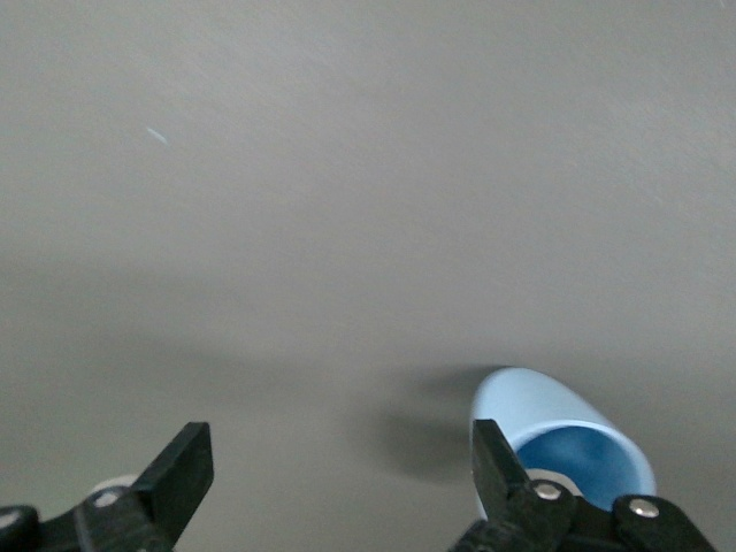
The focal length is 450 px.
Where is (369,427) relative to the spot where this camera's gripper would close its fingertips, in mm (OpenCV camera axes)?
(9, 45, 163)

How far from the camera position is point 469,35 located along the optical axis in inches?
10.96

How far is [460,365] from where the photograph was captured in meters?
0.31

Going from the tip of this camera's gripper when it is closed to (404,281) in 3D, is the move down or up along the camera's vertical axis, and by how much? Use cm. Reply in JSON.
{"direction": "up", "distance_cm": 6.2}

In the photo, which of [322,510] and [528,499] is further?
[322,510]

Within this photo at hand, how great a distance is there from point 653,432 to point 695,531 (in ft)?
0.86

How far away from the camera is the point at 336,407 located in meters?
0.33

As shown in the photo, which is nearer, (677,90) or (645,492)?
(645,492)

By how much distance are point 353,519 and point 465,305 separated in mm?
187

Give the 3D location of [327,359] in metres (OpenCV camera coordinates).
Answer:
(-0.032, 0.056, 0.321)

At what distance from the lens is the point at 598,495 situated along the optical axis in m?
0.24

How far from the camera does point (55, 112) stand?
1.005 feet

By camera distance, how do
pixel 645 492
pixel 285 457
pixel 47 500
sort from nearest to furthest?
1. pixel 645 492
2. pixel 285 457
3. pixel 47 500

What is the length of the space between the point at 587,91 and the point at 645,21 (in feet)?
0.17

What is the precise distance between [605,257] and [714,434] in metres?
0.15

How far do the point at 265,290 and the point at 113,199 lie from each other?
125mm

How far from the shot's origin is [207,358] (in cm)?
32.8

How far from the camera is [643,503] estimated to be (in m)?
0.10

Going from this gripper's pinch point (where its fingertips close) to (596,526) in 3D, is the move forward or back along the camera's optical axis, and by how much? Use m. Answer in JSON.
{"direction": "back", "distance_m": 0.064}

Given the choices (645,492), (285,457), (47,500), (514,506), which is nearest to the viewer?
(514,506)

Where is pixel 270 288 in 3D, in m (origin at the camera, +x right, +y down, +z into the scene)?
(-0.071, 0.005, 0.316)

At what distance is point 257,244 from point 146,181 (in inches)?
3.51

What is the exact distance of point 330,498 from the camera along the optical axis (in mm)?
339

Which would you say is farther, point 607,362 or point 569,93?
point 607,362

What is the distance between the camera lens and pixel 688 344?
299 mm

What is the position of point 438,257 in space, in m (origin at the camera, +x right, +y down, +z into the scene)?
(0.046, -0.016, 0.303)

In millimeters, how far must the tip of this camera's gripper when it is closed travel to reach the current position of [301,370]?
165
